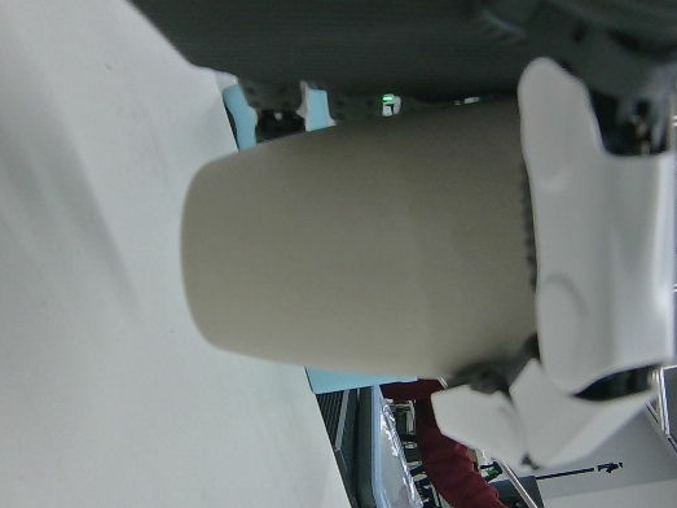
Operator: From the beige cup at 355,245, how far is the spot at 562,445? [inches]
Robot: 1.9
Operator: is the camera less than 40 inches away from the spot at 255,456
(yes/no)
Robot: yes
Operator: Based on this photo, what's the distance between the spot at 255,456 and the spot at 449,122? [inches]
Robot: 14.3
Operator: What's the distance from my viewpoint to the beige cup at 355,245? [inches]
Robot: 4.5
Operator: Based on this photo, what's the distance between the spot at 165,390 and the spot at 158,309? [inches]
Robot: 1.7
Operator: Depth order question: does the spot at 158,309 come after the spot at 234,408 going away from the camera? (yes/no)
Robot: no
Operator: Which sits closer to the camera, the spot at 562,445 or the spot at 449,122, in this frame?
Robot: spot at 562,445
